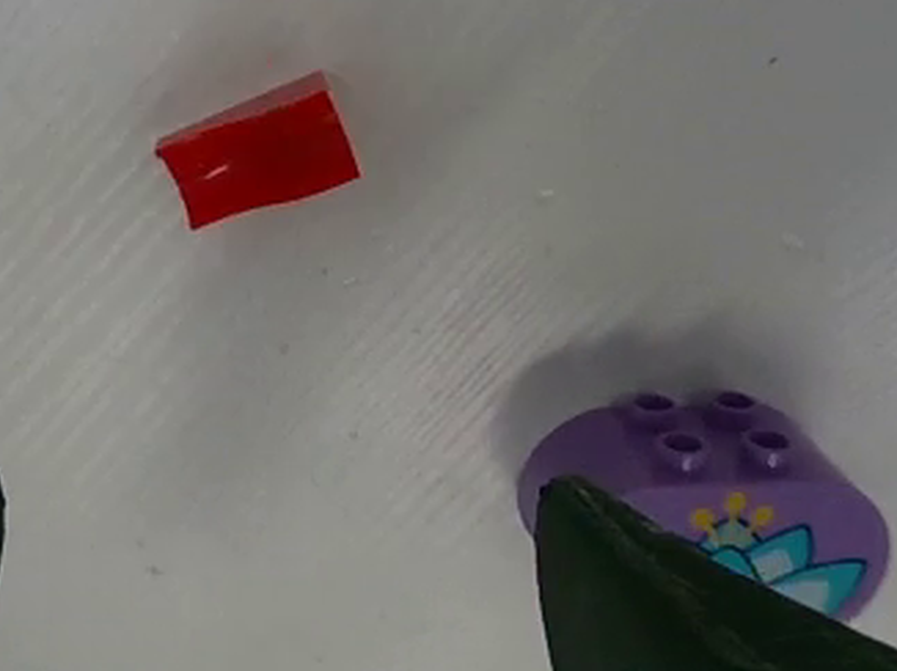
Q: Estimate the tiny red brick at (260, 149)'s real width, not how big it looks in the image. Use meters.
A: 0.018 m
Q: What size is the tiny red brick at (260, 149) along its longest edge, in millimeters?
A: 31 mm
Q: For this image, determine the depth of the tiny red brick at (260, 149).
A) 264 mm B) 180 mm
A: B)
